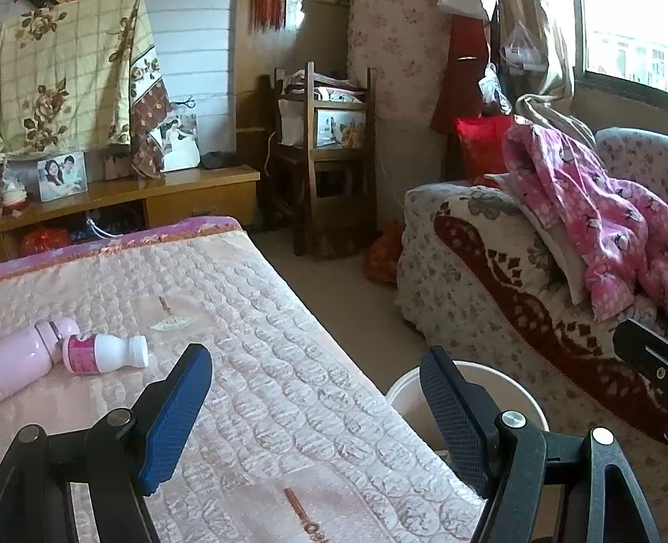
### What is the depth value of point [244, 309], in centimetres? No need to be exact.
52

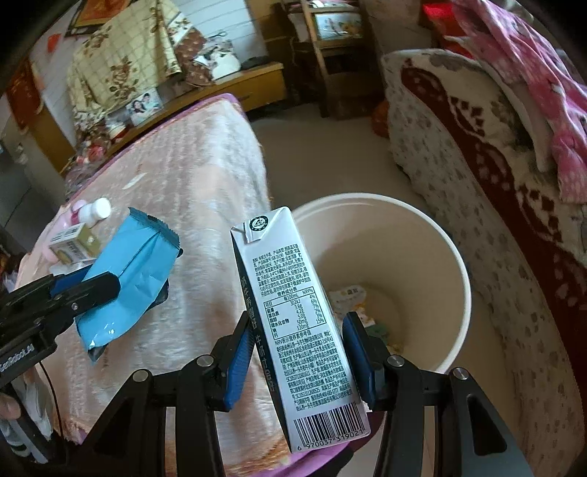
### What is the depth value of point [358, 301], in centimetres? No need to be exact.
44

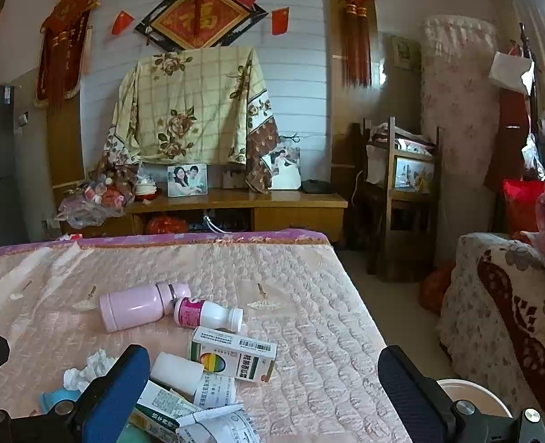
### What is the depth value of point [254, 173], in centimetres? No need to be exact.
153

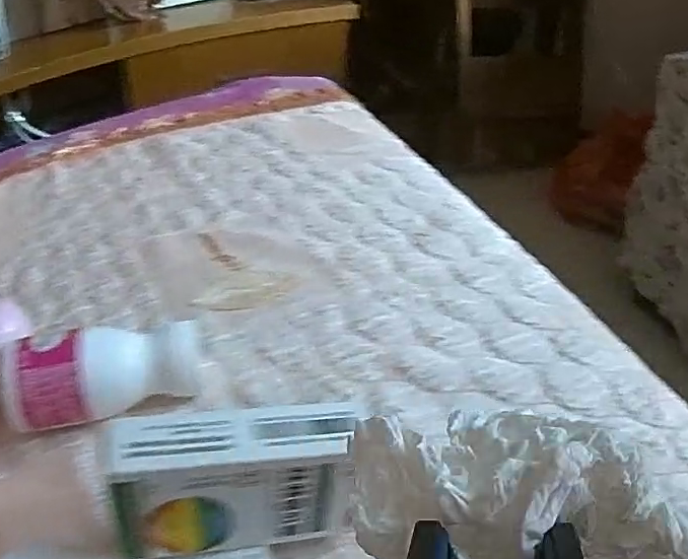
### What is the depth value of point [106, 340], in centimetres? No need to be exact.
34

